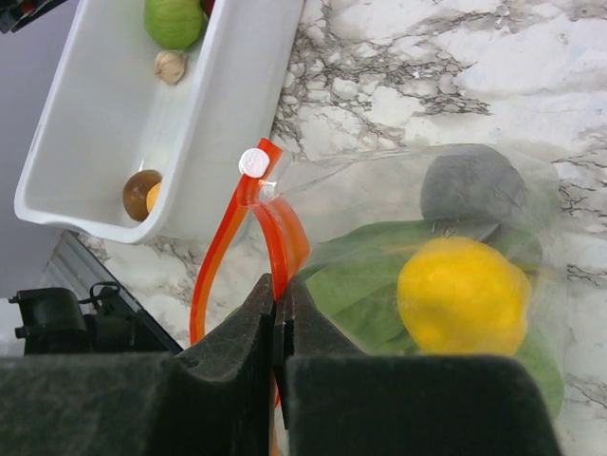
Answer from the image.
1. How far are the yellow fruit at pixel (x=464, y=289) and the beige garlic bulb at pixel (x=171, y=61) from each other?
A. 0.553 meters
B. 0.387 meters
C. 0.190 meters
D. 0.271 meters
A. 0.553 meters
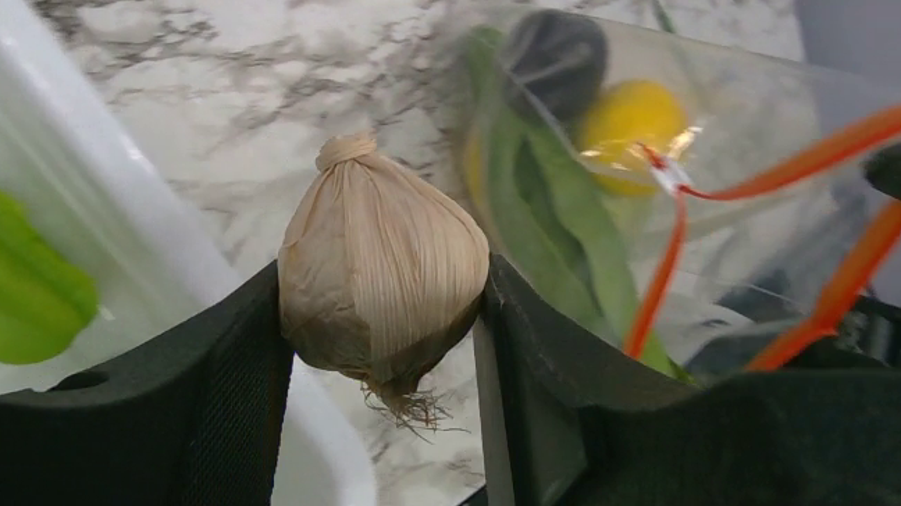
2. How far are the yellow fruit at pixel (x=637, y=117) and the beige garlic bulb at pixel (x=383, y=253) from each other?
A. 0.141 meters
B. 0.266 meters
B. 0.266 meters
